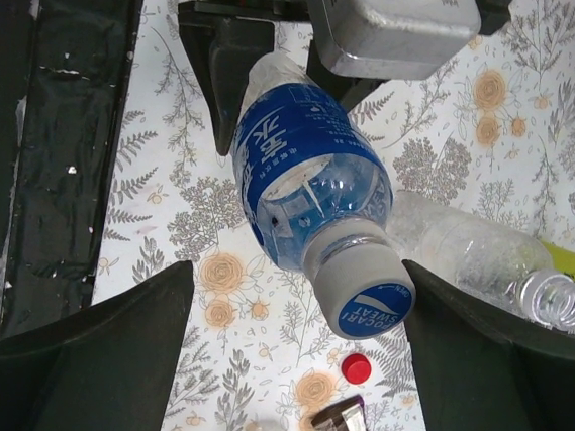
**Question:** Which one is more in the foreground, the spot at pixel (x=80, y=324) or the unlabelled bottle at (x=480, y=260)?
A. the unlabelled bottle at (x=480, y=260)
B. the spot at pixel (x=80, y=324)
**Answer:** B

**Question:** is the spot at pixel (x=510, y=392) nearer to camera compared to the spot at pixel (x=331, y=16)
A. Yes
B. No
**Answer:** A

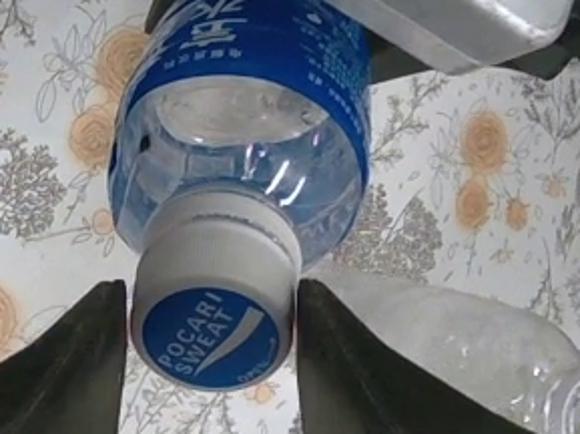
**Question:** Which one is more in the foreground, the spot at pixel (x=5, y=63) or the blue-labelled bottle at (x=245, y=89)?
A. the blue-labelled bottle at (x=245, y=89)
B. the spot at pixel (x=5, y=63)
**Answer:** A

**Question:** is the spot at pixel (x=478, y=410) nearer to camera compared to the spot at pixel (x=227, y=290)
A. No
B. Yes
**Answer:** B

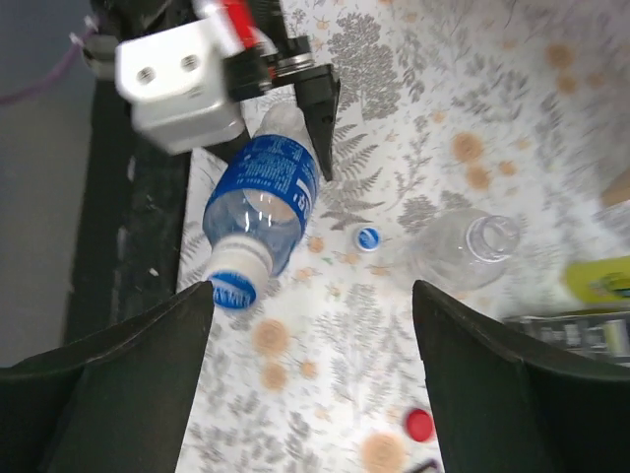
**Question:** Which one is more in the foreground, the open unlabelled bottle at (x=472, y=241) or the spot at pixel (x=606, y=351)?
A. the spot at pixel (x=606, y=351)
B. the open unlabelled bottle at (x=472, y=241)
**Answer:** B

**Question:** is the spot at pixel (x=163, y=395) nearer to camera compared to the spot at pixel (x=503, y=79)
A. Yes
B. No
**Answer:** A

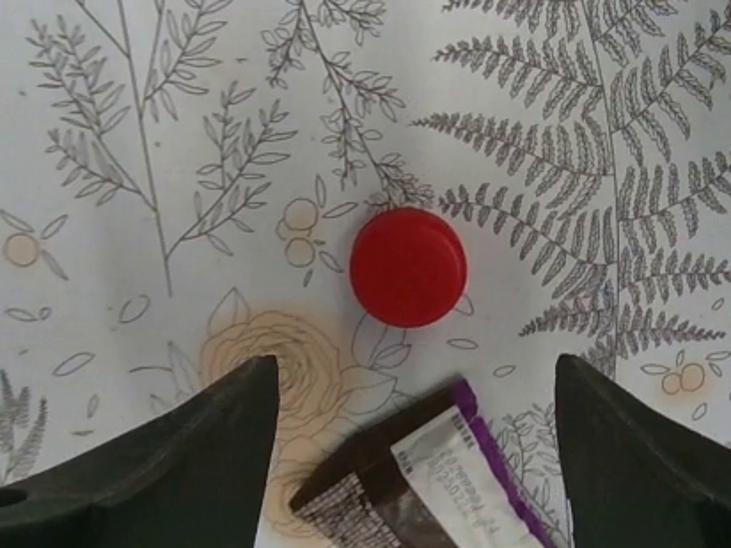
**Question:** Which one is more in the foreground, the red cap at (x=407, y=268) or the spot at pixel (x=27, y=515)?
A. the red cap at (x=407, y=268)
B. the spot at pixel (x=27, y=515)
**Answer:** B

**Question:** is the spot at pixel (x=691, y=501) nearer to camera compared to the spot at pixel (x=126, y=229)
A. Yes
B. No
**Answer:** A

